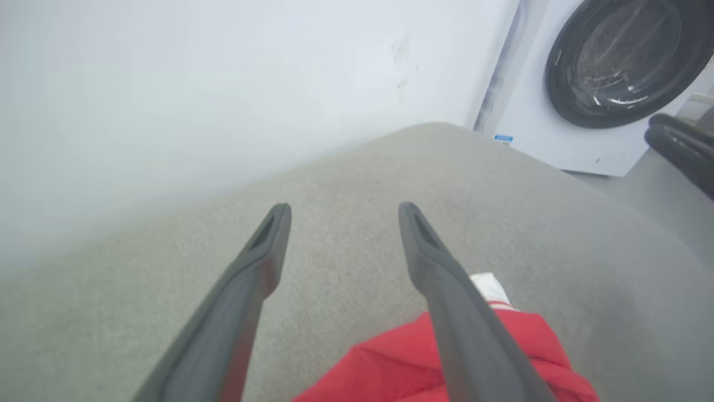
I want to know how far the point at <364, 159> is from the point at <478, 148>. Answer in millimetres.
229
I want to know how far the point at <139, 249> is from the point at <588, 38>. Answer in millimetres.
1231
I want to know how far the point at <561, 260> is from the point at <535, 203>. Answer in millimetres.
103
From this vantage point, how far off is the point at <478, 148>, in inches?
20.3
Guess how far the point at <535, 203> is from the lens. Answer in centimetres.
39.0
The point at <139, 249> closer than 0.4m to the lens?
Yes
